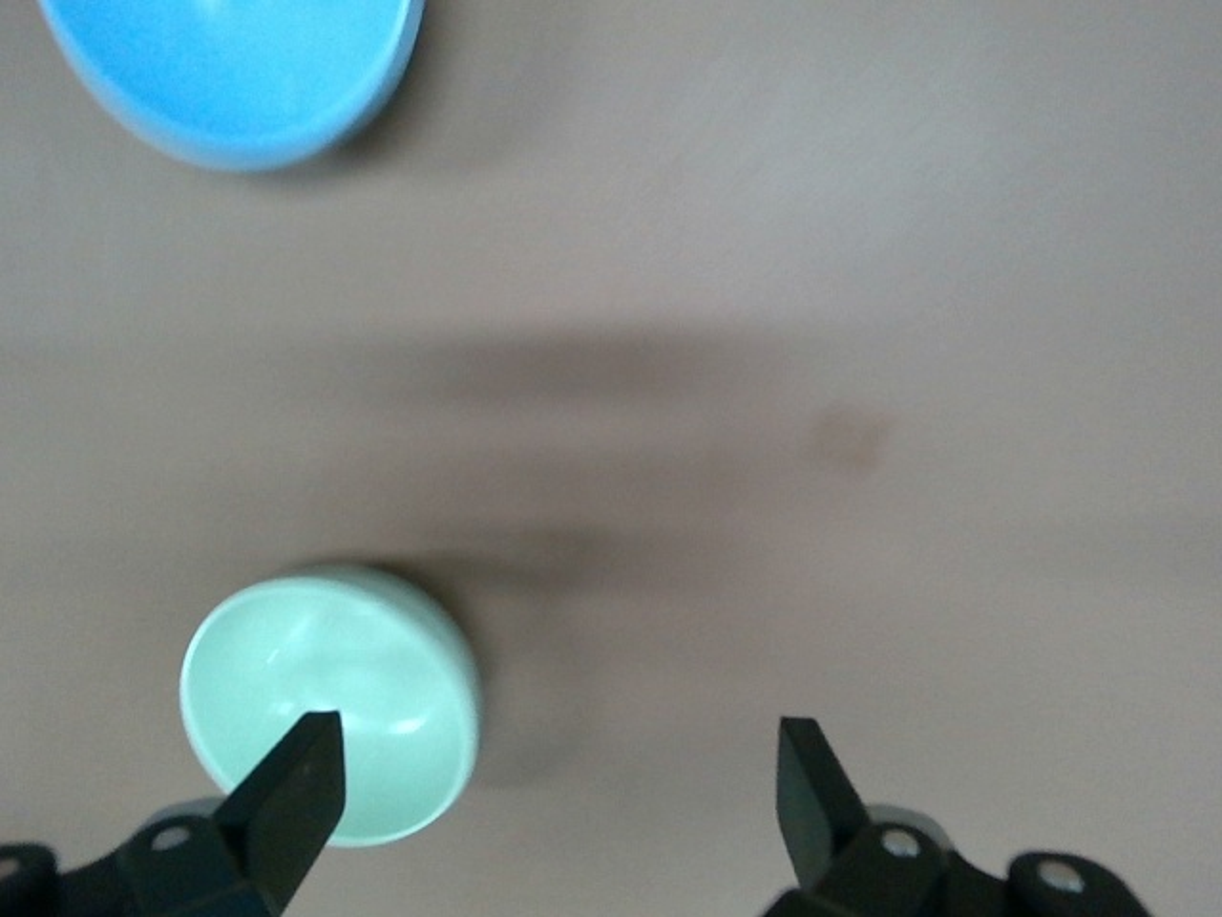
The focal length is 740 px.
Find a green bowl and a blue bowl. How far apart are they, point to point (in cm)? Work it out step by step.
Green bowl: at (350, 640), depth ~ 35.3 cm
Blue bowl: at (231, 85), depth ~ 27.6 cm
Difference across the image ~ 22.9 cm
Depth difference = 35.3 - 27.6 = 7.7 cm
Distance = sqrt(difference across the image**2 + depth difference**2) = sqrt(22.9**2 + 7.7**2) = 24.2 cm
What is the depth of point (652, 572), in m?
0.342
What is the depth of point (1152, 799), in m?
0.347
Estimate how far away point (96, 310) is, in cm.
33.4
